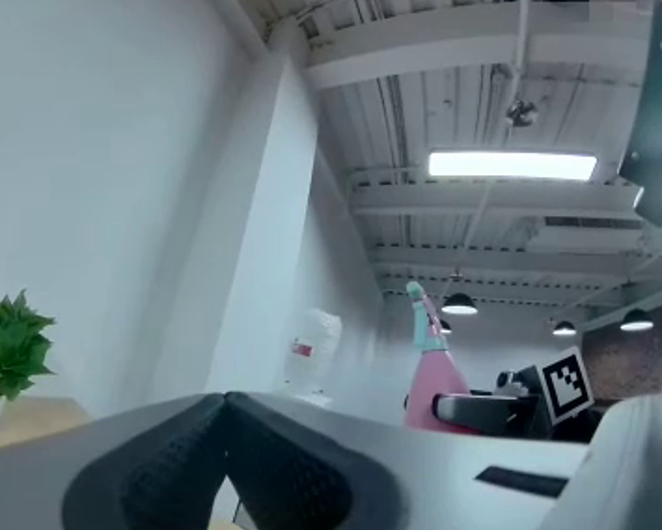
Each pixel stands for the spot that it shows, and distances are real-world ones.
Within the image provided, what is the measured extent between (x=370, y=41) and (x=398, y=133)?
1.831 meters

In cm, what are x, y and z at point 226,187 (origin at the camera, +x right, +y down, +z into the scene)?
(-67.7, -52.8, 174.8)

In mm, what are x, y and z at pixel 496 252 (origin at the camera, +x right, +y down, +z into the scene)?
(3924, -258, 6666)

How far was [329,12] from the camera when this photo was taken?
7.994 ft

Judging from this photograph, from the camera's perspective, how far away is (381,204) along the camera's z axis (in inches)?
211.03

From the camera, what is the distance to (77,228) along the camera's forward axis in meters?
0.978

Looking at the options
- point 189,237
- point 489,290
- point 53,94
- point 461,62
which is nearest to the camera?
point 53,94

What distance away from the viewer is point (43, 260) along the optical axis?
0.828 metres

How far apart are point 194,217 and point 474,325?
7.928 m

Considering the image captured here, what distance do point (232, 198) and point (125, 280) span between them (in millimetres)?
842

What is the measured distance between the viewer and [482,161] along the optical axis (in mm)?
3114

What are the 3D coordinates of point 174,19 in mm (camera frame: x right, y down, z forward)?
(-940, -1738, 1347)

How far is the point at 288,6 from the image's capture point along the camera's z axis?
2340 millimetres

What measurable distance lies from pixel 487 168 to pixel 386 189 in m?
2.344

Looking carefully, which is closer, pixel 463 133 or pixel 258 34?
pixel 258 34

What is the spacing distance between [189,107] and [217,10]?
3.645 ft

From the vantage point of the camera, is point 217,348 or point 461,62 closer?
point 217,348

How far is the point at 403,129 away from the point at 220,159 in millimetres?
3152

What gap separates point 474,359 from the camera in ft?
24.556

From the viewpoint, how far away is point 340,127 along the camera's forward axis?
409.5 cm

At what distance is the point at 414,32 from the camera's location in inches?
90.82

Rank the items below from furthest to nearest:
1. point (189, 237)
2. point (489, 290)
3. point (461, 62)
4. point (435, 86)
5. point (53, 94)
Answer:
point (489, 290) > point (435, 86) > point (461, 62) > point (189, 237) > point (53, 94)

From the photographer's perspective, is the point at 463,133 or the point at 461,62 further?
the point at 463,133
